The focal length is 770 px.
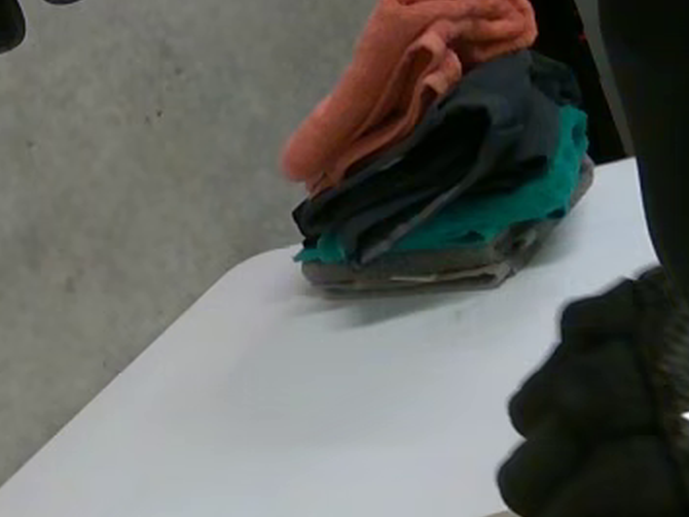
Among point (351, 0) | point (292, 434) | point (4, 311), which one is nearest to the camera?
point (292, 434)

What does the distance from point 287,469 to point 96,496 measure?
0.572 ft

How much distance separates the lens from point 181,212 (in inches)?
35.64

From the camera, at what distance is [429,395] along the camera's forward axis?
0.49m

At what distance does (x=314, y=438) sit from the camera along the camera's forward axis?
19.86 inches

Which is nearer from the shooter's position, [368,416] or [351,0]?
[368,416]

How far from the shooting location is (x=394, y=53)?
1.788 ft

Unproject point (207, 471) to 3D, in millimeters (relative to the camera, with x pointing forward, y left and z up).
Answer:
(524, 94, -146)

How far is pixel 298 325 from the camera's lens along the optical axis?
68.4cm

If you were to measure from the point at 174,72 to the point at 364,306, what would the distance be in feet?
1.48

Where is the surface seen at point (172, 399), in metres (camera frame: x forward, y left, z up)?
(0.663, 0.151, -0.123)

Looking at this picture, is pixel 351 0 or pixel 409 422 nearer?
pixel 409 422

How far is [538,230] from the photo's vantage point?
596 mm

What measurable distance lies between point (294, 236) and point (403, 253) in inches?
18.58

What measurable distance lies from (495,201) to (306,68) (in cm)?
69.3

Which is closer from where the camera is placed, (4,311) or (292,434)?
(292,434)

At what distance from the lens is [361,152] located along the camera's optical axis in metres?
0.60

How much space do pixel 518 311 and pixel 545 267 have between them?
2.35 inches

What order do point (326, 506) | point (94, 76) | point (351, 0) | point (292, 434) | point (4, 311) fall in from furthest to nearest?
point (351, 0) → point (94, 76) → point (4, 311) → point (292, 434) → point (326, 506)

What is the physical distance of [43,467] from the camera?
0.66 metres

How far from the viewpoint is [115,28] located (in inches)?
34.05

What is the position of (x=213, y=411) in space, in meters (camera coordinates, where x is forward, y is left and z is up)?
(0.606, 0.105, -0.121)

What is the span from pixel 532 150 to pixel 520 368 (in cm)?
15.5
